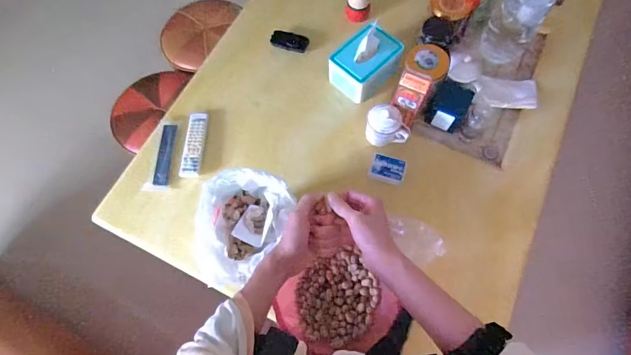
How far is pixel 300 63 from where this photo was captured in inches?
41.55

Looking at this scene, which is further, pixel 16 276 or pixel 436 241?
pixel 16 276

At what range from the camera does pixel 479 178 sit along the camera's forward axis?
0.910 metres

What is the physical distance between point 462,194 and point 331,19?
647mm

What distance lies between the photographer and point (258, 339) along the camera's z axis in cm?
38.7

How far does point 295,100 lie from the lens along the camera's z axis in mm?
1001

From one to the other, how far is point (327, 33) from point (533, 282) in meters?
1.082

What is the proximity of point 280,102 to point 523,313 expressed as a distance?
3.530 ft

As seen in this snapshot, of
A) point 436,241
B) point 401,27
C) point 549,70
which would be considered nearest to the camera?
point 436,241

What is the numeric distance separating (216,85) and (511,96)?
819 mm

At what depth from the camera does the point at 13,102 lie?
194.0 centimetres

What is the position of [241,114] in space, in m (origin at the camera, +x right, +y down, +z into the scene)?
(-0.203, -0.172, 0.998)

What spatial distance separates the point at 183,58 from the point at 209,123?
0.487m

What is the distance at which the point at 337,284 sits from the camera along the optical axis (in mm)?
809

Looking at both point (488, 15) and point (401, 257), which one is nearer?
point (401, 257)

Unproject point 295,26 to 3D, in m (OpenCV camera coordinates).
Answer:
(-0.062, -0.457, 1.102)

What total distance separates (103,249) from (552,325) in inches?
74.50

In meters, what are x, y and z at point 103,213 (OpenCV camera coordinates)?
(-0.529, 0.089, 0.908)

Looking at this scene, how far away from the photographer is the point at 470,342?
0.374 m

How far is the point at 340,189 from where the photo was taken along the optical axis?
2.935ft

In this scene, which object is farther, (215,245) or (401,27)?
(401,27)

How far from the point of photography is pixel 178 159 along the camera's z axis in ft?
3.091

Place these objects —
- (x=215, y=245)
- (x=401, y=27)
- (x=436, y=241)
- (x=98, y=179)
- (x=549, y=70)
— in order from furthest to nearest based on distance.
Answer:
(x=98, y=179) > (x=401, y=27) > (x=549, y=70) > (x=436, y=241) > (x=215, y=245)
